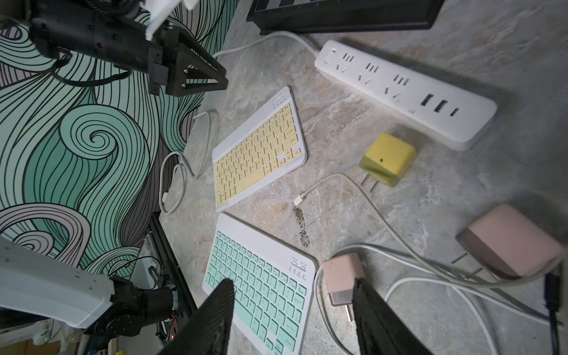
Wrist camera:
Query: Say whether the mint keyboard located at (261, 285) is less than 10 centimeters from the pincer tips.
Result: no
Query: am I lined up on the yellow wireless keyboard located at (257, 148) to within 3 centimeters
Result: no
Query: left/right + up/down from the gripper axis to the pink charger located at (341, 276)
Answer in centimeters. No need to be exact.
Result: The sideways and vertical offset from the gripper's axis to the pink charger located at (341, 276) is 6 centimeters right and 10 centimeters down.
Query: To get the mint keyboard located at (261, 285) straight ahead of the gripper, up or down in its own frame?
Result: In the end effector's frame, the vertical direction toward the mint keyboard located at (261, 285) is down.
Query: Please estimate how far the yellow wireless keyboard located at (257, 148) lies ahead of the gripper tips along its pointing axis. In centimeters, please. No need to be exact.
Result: Estimated 30 centimeters.
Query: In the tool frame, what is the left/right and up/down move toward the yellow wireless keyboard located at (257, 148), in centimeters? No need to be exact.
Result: The gripper should go 6 centimeters left and 4 centimeters down.
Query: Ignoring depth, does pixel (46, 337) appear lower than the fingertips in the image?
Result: Yes.
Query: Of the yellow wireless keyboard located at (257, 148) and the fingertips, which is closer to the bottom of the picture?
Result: The fingertips are closer to the bottom edge than the yellow wireless keyboard located at (257, 148).
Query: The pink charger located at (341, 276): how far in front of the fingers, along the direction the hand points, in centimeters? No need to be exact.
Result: I'd say 9 centimeters.
